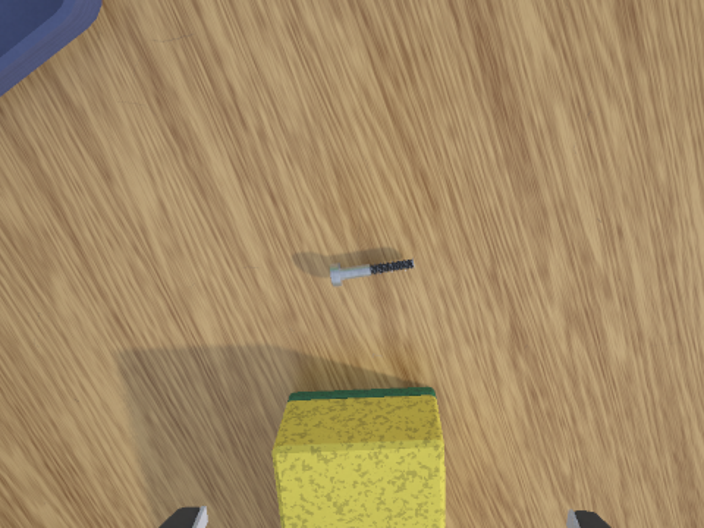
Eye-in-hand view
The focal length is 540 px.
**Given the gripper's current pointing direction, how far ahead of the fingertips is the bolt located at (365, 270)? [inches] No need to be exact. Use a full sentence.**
Depth-wise, along the approach, the bolt located at (365, 270) lies in front of the fingers by 4 in.

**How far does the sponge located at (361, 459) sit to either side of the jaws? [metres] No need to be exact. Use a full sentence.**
The left/right gap between the gripper fingers and the sponge located at (361, 459) measures 0.01 m left.

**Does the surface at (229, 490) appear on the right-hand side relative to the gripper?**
No.

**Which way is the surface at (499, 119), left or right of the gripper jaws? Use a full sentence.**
To reach the surface at (499, 119), the hand has to go right.

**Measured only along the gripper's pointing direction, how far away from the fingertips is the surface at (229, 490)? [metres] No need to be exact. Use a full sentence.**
In the pointing direction, the distance still to close between the jaws and the surface at (229, 490) is 0.11 m.

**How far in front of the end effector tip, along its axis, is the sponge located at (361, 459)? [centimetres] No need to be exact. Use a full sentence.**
Moving straight along its axis, the tool tip reaches the level of the sponge located at (361, 459) after 8 cm.

